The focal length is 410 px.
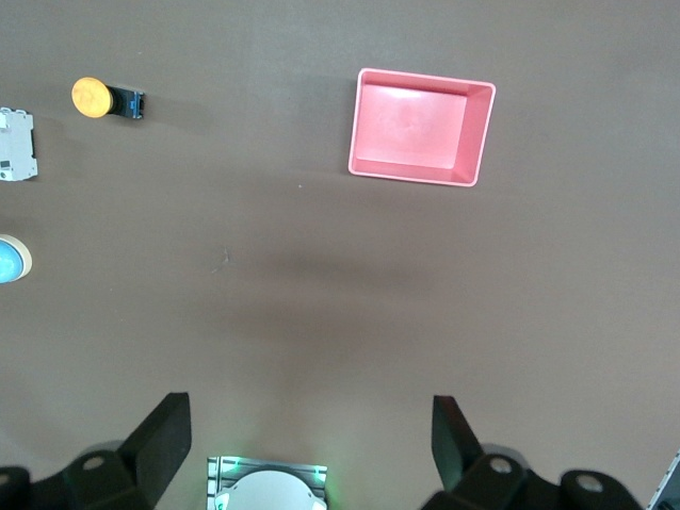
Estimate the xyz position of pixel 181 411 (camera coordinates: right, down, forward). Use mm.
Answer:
(-55, 55, 144)

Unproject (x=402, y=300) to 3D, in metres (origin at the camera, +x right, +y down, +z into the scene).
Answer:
(0.088, 0.065, 0.585)

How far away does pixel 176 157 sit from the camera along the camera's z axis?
0.516m

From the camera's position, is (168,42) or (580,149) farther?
(580,149)

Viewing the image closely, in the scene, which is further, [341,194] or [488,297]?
[488,297]

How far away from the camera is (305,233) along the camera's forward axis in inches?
21.67

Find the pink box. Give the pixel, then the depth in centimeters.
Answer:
(422,127), 50.4 centimeters

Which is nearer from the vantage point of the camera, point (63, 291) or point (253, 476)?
point (63, 291)

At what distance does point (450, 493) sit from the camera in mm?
90

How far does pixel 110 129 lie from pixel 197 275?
0.695 ft

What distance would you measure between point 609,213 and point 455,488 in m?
0.568

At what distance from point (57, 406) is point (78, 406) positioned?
0.109 ft

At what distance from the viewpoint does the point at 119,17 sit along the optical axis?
1.522ft

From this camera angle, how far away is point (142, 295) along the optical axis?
579 millimetres

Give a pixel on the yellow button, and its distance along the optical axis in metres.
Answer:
(95, 97), 0.418 metres

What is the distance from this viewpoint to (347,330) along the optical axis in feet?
1.968

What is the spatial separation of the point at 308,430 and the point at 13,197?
53.2 cm

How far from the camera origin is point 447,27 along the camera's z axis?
46.9 cm

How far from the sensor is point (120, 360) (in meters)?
0.614
